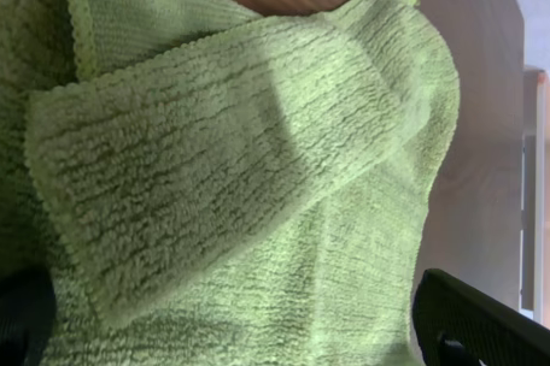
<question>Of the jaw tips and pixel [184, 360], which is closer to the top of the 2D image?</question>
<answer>The jaw tips</answer>
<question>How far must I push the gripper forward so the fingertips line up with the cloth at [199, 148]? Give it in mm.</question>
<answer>27 mm</answer>
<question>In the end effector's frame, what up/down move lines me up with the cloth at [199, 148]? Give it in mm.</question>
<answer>24 mm up</answer>
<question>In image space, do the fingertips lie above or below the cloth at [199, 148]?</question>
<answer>Below</answer>
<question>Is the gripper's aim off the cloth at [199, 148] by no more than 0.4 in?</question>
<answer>No</answer>
